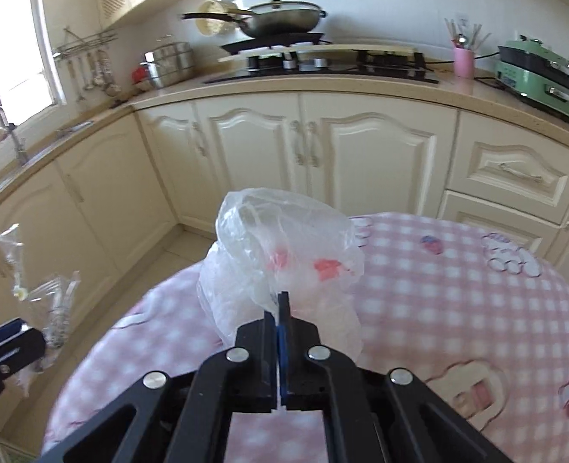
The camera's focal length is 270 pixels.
[request] Find a pink utensil cup. Give the pixel, then the depth in millimeters. It may not be in the frame, in which case answer skip.
[reply] 464,61, 612 millimetres
[request] How far is the beige counter located at 355,87 from me, looking through this camera? It may not be in the frame, in which case answer skip.
[reply] 545 millimetres
[request] I want to know how far the spot at pixel 343,345 is from the spot at pixel 90,200.
[reply] 1155 millimetres
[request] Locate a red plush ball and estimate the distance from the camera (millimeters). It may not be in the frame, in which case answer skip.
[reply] skip
